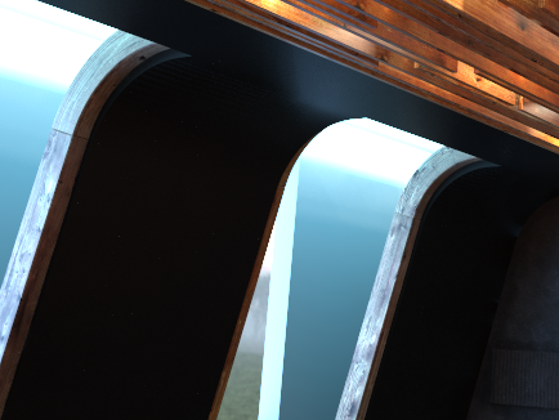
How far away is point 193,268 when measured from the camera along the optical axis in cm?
679

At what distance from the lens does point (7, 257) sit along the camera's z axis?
7.07m

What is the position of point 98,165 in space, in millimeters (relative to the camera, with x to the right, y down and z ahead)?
(-938, -241, 6048)

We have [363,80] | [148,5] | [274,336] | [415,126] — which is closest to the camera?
[148,5]

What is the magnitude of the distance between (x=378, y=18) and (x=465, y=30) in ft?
1.24

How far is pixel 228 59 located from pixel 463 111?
1256 millimetres

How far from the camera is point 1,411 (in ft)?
19.9

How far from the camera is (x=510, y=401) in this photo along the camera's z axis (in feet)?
31.3

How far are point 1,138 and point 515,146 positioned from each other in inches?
127

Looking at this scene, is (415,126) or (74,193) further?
(415,126)

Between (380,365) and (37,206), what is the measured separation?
3.49 metres

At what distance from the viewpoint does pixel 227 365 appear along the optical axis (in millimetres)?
7283

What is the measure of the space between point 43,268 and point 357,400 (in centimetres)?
331

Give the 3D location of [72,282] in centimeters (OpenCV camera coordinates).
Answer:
(-107, 37, 613)

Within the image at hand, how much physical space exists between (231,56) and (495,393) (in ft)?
16.8

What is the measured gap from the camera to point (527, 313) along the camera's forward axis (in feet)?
31.4

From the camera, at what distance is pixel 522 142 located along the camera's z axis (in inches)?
282

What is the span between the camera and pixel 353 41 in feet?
15.5

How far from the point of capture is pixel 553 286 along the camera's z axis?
9.45 metres

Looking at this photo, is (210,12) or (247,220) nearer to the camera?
(210,12)

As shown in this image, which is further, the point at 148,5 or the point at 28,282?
the point at 28,282

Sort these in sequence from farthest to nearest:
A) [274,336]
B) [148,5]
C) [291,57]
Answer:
[274,336]
[291,57]
[148,5]

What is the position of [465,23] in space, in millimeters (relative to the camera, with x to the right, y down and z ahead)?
(710, -709, 4238)
